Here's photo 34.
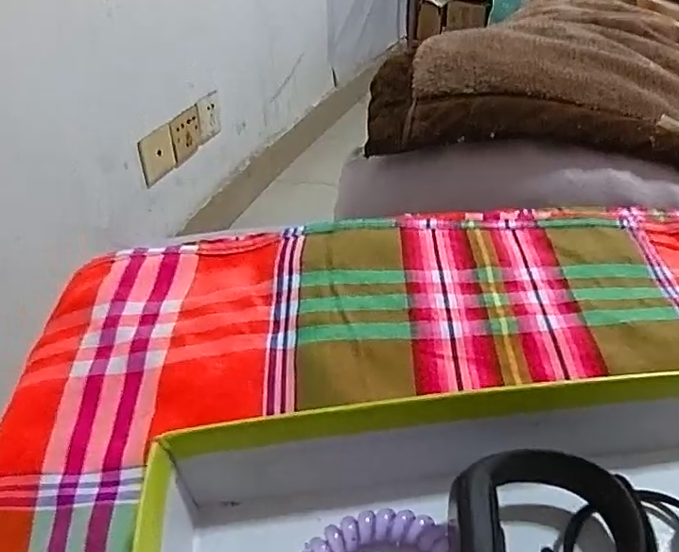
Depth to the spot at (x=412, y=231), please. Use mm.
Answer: 263 mm.
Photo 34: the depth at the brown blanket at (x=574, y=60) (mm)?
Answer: 414 mm.
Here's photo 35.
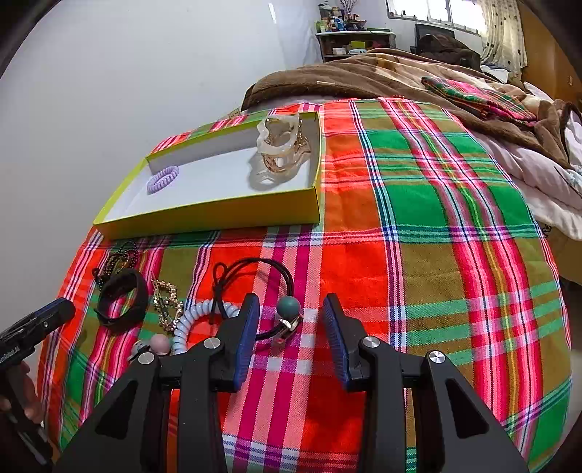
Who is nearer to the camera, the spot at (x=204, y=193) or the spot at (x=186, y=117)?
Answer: The spot at (x=204, y=193).
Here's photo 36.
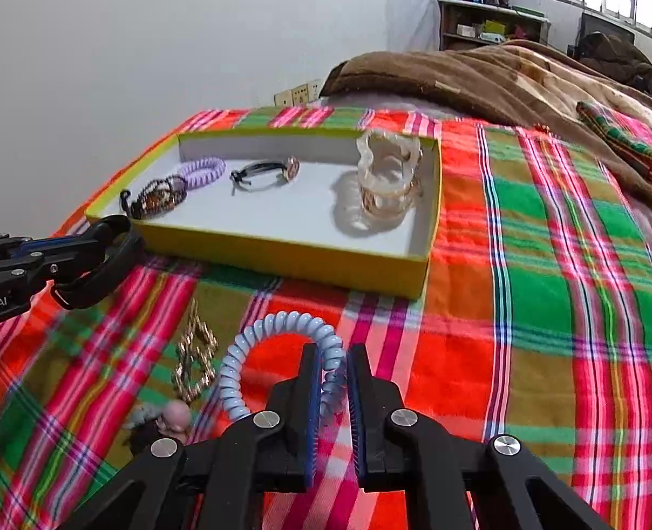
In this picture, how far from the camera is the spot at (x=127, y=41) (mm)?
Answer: 624 mm.
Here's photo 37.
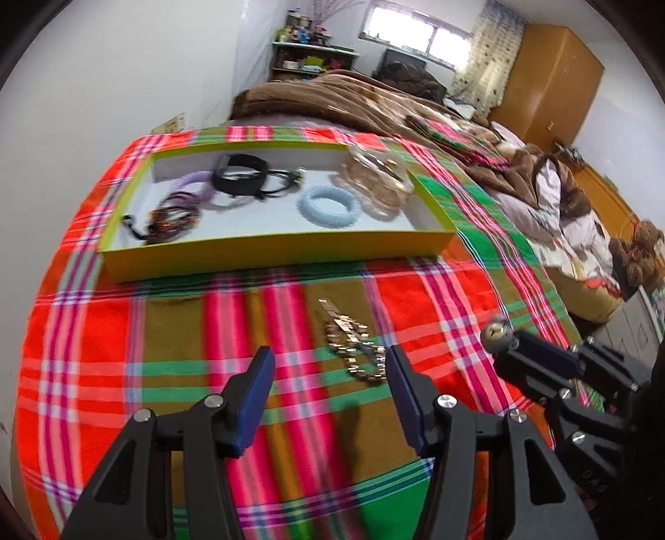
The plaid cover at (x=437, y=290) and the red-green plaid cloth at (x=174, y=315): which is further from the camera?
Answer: The plaid cover.
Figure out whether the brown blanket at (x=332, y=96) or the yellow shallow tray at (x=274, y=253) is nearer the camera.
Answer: The yellow shallow tray.
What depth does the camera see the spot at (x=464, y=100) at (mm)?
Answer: 1788 mm.
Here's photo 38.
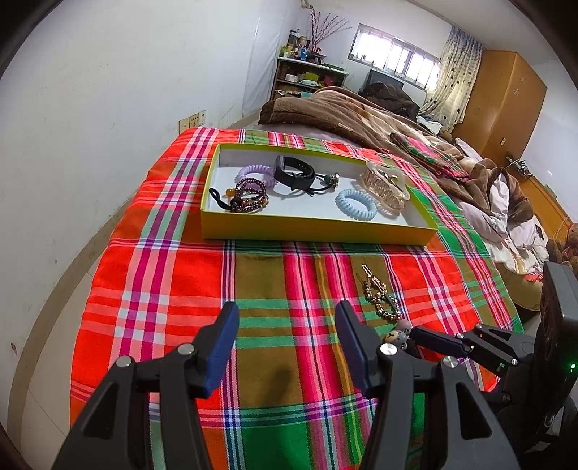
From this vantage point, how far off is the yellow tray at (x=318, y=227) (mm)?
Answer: 205 mm.
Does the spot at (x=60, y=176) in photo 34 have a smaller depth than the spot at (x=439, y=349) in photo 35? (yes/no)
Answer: No.
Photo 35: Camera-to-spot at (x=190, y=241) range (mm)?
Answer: 182 mm.
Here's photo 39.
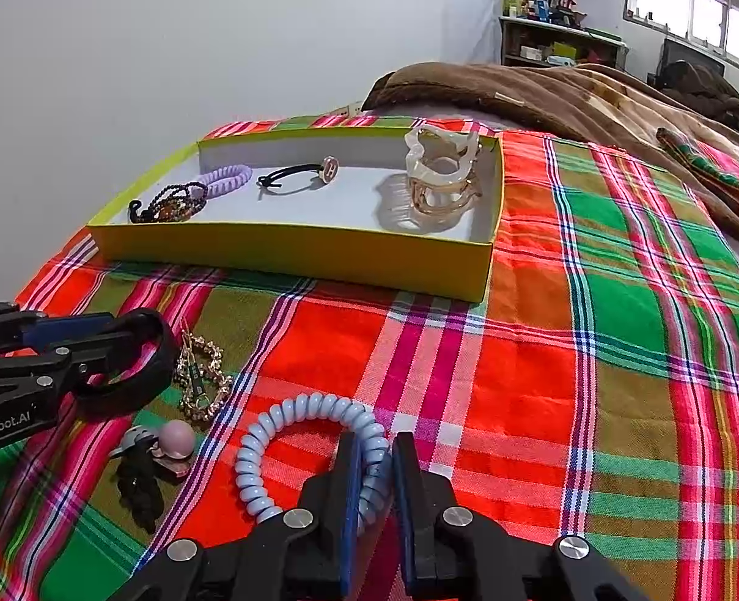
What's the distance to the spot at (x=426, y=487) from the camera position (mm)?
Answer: 82 mm.
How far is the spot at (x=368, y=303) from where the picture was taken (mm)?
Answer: 175 mm.
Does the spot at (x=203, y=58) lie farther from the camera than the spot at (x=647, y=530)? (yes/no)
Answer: Yes.
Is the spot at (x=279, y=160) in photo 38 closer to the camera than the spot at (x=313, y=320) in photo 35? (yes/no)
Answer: No.
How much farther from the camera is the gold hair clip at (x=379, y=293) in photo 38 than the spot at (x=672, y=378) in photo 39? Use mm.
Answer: 67 mm.
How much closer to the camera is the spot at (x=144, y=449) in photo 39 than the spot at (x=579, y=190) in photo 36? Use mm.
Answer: 138 mm.
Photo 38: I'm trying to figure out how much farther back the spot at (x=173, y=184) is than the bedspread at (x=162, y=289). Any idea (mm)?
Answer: 88 mm.
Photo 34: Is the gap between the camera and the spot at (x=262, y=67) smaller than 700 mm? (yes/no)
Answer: No.
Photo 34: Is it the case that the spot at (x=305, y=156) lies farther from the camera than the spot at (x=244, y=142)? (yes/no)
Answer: Yes.
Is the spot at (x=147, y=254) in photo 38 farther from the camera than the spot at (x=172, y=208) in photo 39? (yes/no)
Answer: No.
